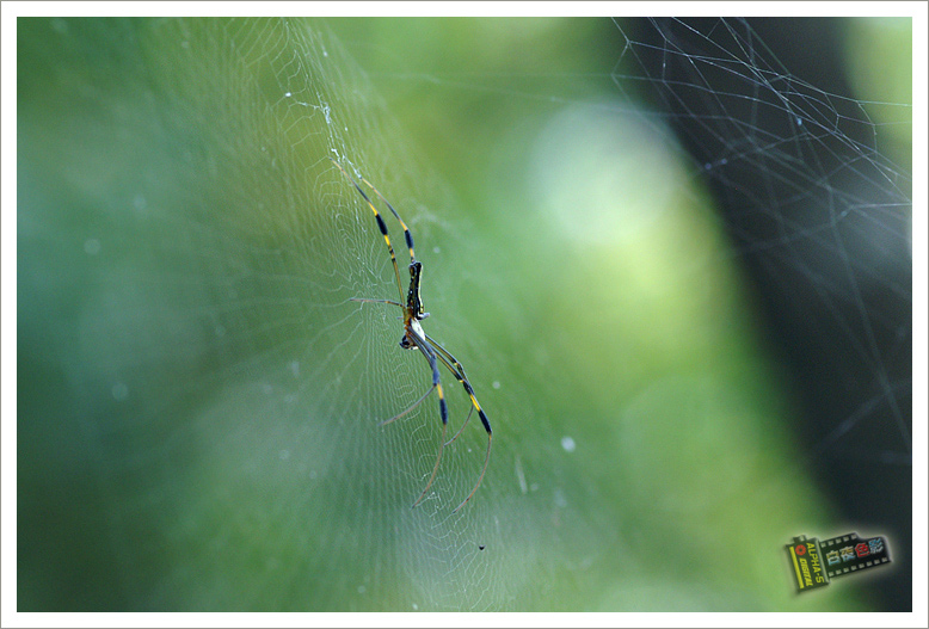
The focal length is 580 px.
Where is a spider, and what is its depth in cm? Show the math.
Position in the image: (423, 341)
Endpoints: (330, 158), (473, 494)
Size in pixels = √((473 − 330)² + (494 − 158)²) = 365 px
Actual size ≈ 10.0 cm
Distance = focal length × actual size ÷ size in pixels = 580 × 10.0 ÷ 365 = 15.9 cm
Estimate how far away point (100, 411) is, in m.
0.185
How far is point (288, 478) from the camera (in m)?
0.209
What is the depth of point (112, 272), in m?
0.190
